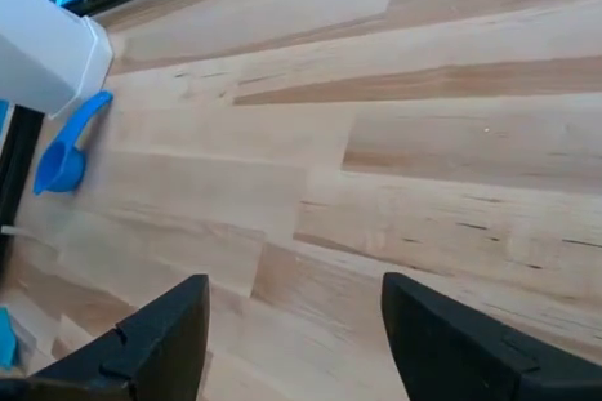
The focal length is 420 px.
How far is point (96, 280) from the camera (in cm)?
41.1
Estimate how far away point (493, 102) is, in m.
0.201
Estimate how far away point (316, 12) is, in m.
0.292
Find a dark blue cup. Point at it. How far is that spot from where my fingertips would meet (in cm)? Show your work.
Where the fingertips would meet: pixel (299, 292), depth: about 10.9 cm
Dark blue cup: pixel (71, 143), depth: about 46.2 cm
Forward = object depth - fingertip depth = 46.2 - 10.9 = 35.3 cm
Right of the fingertips: about -21.8 cm
Down from the fingertips: about -10.3 cm
Straight-line distance = sqrt(forward^2 + right^2 + down^2) = sqrt(35.3^2 + (-21.8)^2 + (-10.3)^2) = 42.7 cm
